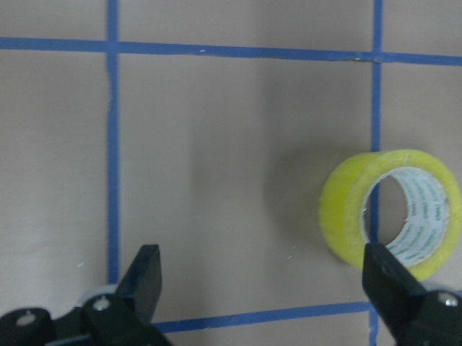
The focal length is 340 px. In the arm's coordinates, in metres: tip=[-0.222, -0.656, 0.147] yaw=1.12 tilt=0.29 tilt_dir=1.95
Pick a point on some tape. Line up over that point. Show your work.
Tape: pixel (426, 241)
Where the gripper would land: (223, 217)
Offset right in the image ≈ 0.172 m
Offset up in the image ≈ -0.023 m
Image right, in the arm's axes = (cos(yaw), sin(yaw)) = (cos(1.12), sin(1.12)) = (0.436, 0.900)
Image up, in the arm's axes = (-sin(yaw), cos(yaw)) = (-0.900, 0.436)
Move = offset right * image right + offset up * image up = 0.172 * (0.436, 0.900) + (-0.023) * (-0.900, 0.436) = (0.096, 0.145) m
New position = tip + move = (-0.222, -0.656) + (0.096, 0.145) = (-0.126, -0.511) m
Distance to move = sqrt(0.096^2 + 0.145^2) = 0.174 m
Lined up already (within 0.02 m)? 0.174 >= 0.02, so no
